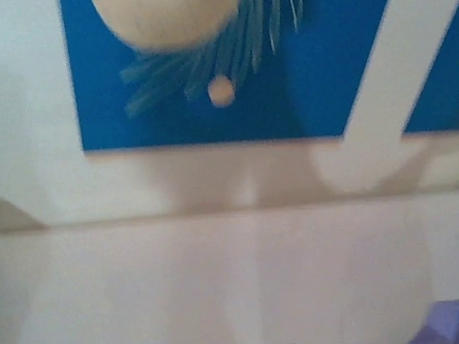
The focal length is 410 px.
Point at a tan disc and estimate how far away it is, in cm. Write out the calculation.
Location: (154, 18)
Endpoints: (101, 18), (231, 18)
Apparent span = 231 − 101 = 130 px
Physical span ≈ 15.0 cm
Depth = focal length × physical span ÷ apparent span = 410 × 15.0 ÷ 130 = 47.3 cm
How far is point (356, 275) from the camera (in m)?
0.648
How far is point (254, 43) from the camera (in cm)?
53.2
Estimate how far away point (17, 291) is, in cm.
52.4
